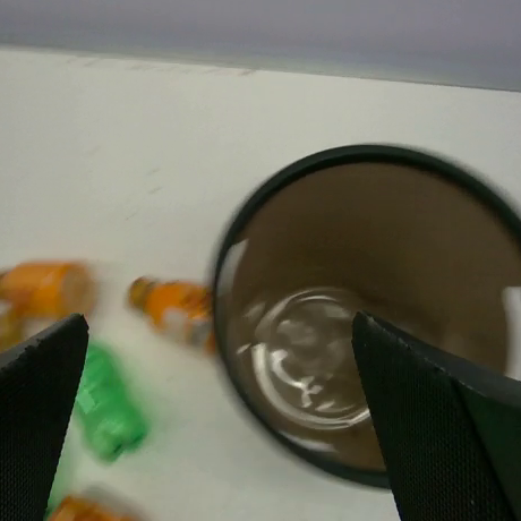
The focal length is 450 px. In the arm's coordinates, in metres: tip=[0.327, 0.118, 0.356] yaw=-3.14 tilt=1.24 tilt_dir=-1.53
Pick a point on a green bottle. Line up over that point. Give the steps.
Green bottle: pixel (113, 424)
Spot straight below the gripper: (241, 358)
Gap right in the picture ≈ -0.132 m
Gap up in the picture ≈ -0.036 m
Picture right, in the arm's axes = (cos(yaw), sin(yaw)) = (cos(-3.14), sin(-3.14)) = (-1.000, -0.002)
Picture up, in the arm's axes = (-sin(yaw), cos(yaw)) = (0.002, -1.000)
Move = gap right * picture right + gap up * picture up = -0.132 * (-1.000, -0.002) + (-0.036) * (0.002, -1.000) = (0.132, 0.036) m
Goal = tip + move = (0.327, 0.118) + (0.132, 0.036) = (0.459, 0.154) m
Distance to move = sqrt(0.132^2 + 0.036^2) = 0.137 m
Lined up already (within 0.02 m)? 0.137 >= 0.02, so no
